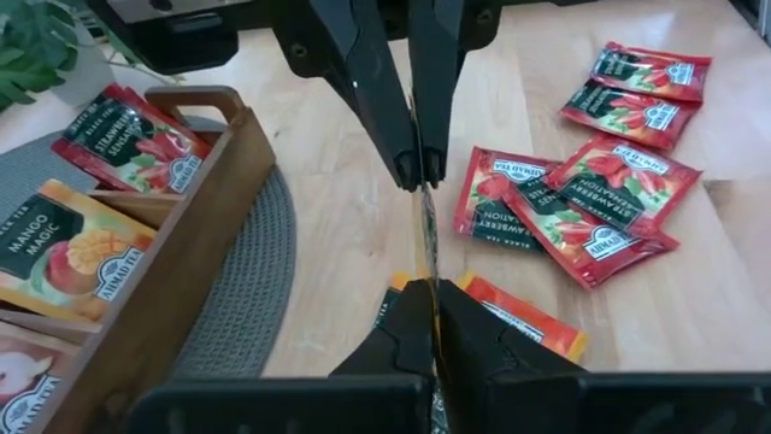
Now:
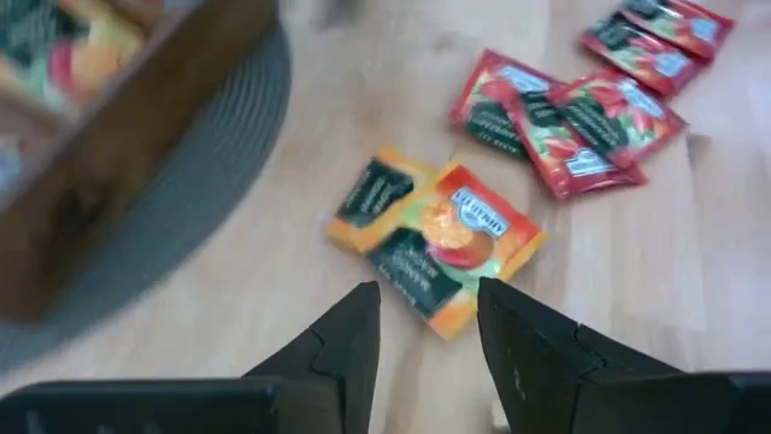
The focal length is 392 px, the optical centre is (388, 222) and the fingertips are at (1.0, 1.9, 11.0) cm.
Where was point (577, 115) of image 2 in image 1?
[581, 193]
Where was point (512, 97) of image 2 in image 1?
[511, 190]
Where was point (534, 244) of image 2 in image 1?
[577, 345]
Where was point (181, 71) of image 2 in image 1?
[192, 252]
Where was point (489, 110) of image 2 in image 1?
[492, 209]
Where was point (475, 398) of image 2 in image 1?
out of view
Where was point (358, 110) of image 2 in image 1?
[363, 241]
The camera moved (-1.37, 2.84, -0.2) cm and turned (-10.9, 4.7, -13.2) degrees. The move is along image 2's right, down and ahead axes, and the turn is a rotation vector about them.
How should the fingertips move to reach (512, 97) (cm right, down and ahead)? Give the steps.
Match in image 1: (511, 190)
Lens distortion: small
With the camera's turn undone = (511, 190) rotated by (10.9, -4.7, 13.2) degrees = (492, 141)
Shift in y = 141 - 97 = 44 px
Pixels from centre = 141 - 222 = -81 px
Depth = (focal length * move down - pixels from centre * move ahead) / shift = (392 * 2.84 - (-81) * (-0.2)) / 44 = (1113.28 - 16.2) / 44 = 1097.08 / 44 = 24.9 cm
Right of the camera = (x - centre x) * depth / focal length = (512 - 388) * 24.9 / 392 = 7.9 cm
Down from the camera = (y - centre y) * depth / focal length = (97 - 222) * 24.9 / 392 = -7.9 cm
Offset = (right, down, depth) - fingertips = (7.9, -7.9, 24.9) - (1.0, 1.9, 11.0) = (6.9, -9.8, 13.9) cm
Between the fingers? no
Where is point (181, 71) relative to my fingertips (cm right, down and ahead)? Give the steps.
Match in image 1: (192, 252)
Lens distortion: small
With the camera's turn undone = (192, 252) rotated by (10.9, -4.7, 13.2) degrees = (154, 125)
Shift in y = 125 - 71 = 54 px
Pixels from centre = 125 - 222 = -97 px
Depth = (focal length * move down - pixels from centre * move ahead) / shift = (392 * 2.84 - (-97) * (-0.2)) / 54 = (1113.28 - 19.4) / 54 = 1093.88 / 54 = 20.3 cm
Right of the camera = (x - centre x) * depth / focal length = (181 - 388) * 20.3 / 392 = -10.7 cm
Down from the camera = (y - centre y) * depth / focal length = (71 - 222) * 20.3 / 392 = -7.8 cm
Offset = (right, down, depth) - fingertips = (-10.7, -7.8, 20.3) - (1.0, 1.9, 11.0) = (-11.7, -9.7, 9.3) cm
Between the fingers? no
